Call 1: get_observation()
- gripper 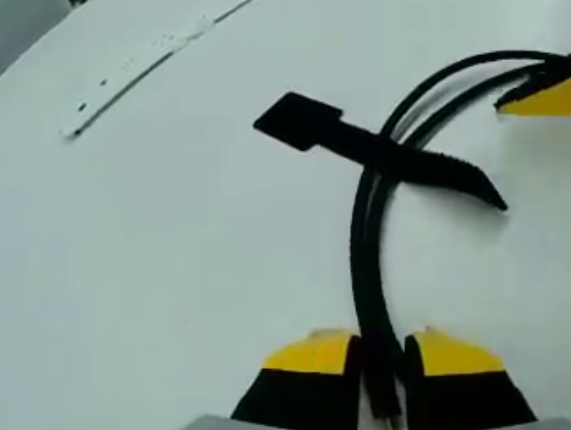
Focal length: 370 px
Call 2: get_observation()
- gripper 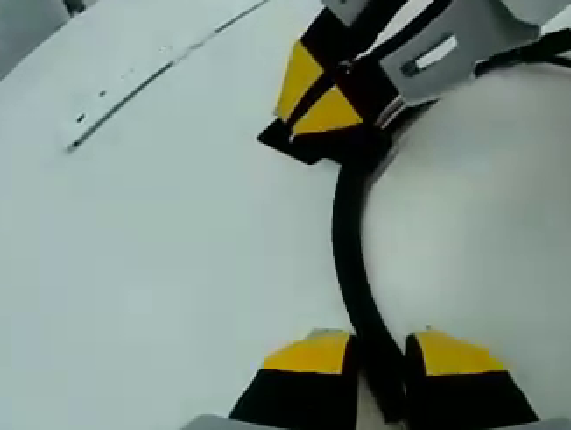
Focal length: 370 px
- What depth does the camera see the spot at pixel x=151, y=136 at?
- Roughly 261 millimeters
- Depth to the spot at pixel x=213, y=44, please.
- Roughly 326 millimeters
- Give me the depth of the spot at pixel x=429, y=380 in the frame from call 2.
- Roughly 84 millimeters
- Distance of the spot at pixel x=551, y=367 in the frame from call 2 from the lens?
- Roughly 102 millimeters
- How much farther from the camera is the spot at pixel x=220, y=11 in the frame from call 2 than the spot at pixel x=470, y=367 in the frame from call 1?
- 297 millimeters
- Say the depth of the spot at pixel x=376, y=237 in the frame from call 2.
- Roughly 160 millimeters
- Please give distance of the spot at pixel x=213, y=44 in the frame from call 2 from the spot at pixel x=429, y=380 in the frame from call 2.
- Roughly 334 millimeters
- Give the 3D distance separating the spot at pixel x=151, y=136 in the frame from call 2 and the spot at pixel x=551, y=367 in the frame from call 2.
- Roughly 276 millimeters
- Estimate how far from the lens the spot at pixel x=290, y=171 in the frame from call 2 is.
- Roughly 199 millimeters
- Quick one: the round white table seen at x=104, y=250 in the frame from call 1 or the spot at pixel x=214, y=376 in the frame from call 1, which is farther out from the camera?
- The round white table seen at x=104, y=250 in the frame from call 1
